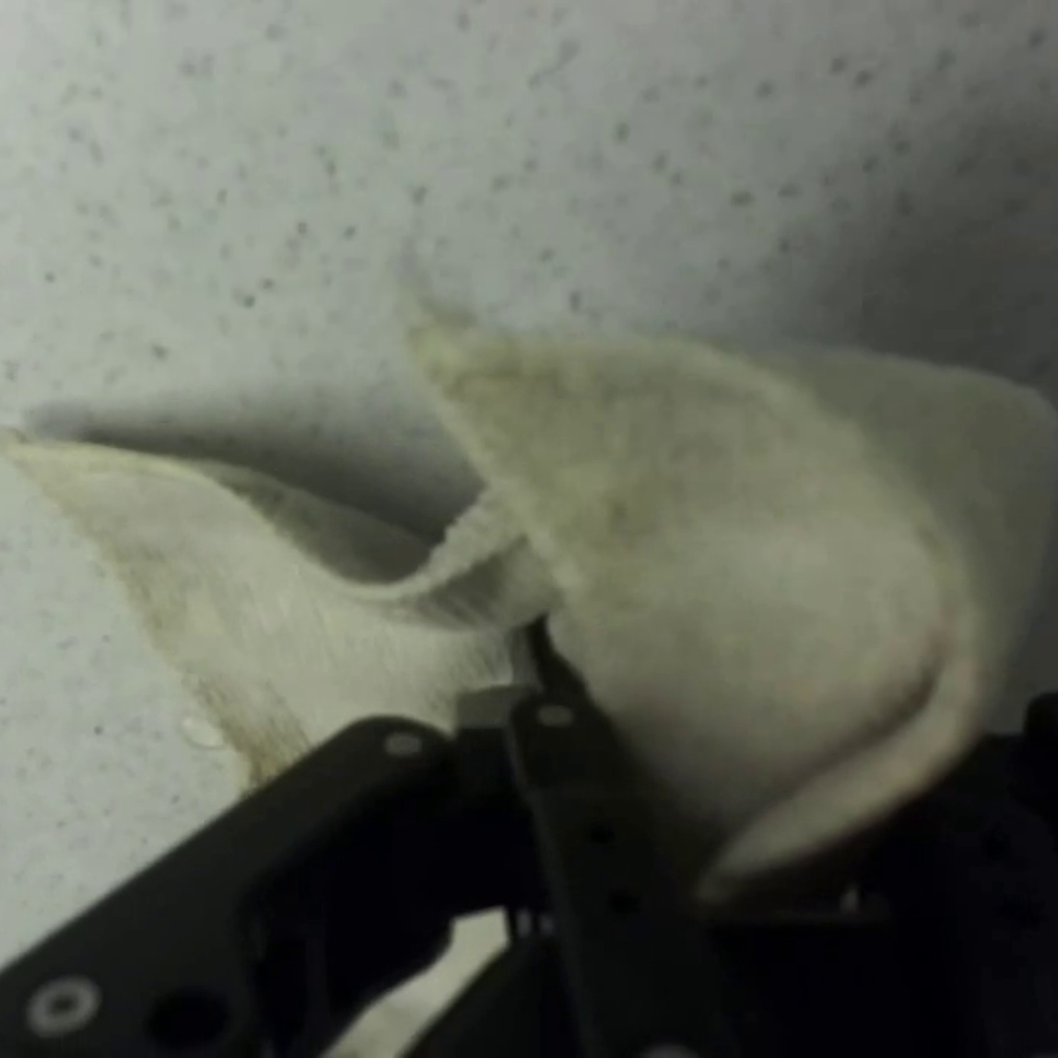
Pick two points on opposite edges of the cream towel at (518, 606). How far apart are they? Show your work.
True size: about 13.0 cm
Edges: (117, 578), (1014, 642)
Size in the image = sqrt((1014 - 117)^2 + (642 - 578)^2) = 899 px
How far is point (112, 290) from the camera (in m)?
0.153
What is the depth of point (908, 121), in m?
0.126
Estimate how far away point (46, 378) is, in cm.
16.2
